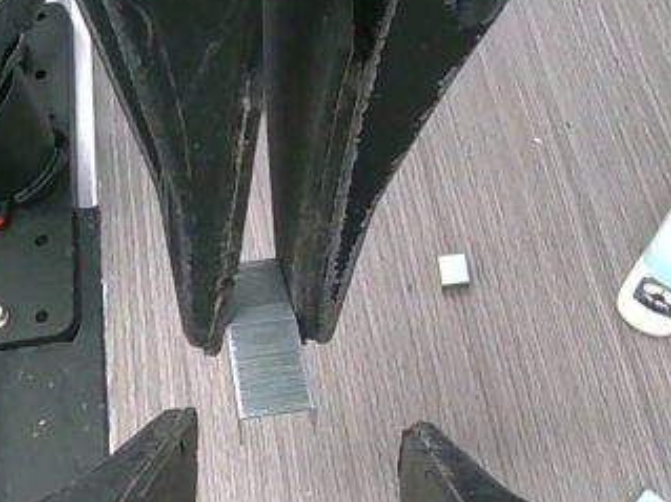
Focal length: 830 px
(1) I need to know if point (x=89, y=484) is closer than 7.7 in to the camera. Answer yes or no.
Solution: yes
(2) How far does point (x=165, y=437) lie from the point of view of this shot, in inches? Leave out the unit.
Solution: 5.0
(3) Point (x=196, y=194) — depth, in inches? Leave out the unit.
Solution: 4.6
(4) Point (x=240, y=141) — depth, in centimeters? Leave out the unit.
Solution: 11.0
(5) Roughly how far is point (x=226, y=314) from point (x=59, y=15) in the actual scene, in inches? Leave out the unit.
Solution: 14.5
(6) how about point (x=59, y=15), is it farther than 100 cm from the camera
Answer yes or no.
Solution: no
